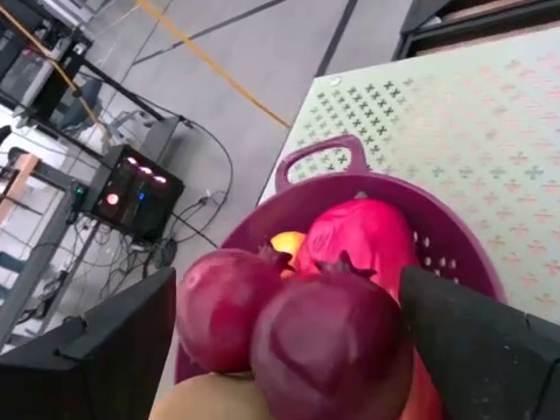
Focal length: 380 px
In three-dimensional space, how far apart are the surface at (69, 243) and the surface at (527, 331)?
~276.8 cm
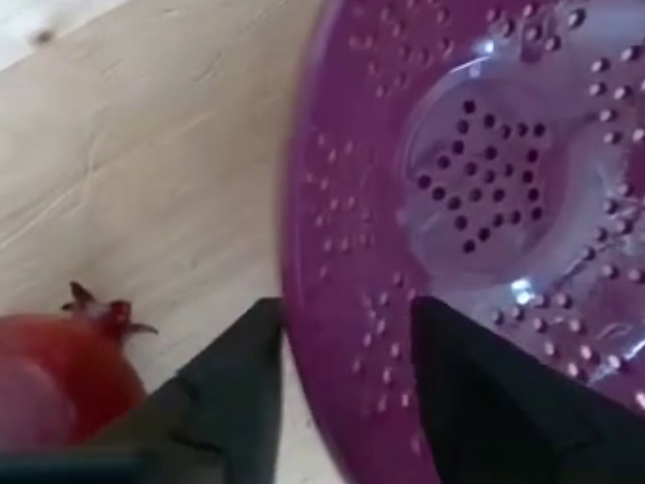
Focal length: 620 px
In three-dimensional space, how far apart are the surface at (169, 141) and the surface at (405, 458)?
~8.5 cm
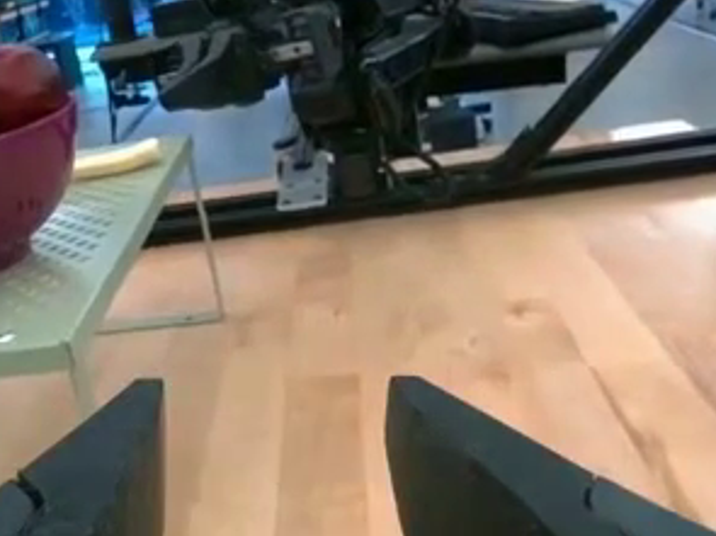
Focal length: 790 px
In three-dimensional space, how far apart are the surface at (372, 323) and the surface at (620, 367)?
~16.8 cm
